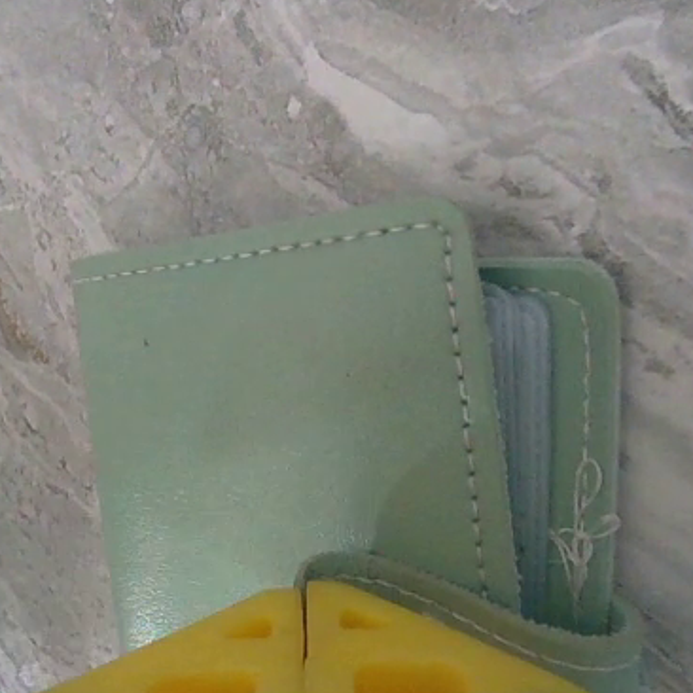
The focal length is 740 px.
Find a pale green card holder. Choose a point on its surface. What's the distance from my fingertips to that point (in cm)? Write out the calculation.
Where the fingertips would meet: at (304, 623), depth ≈ 9.3 cm
Pale green card holder: at (290, 381), depth ≈ 9.8 cm
Forward = object depth - fingertip depth = 9.8 - 9.3 = 0.5 cm
Right of the fingertips ≈ -0.2 cm
Down from the fingertips ≈ -3.0 cm
Total distance = √(forward² + right² + down²) = √(0.5² + (-0.2)² + (-3.0)²) = 3.0 cm
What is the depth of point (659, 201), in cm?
8.4
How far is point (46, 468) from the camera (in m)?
0.152
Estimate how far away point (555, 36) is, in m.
0.087
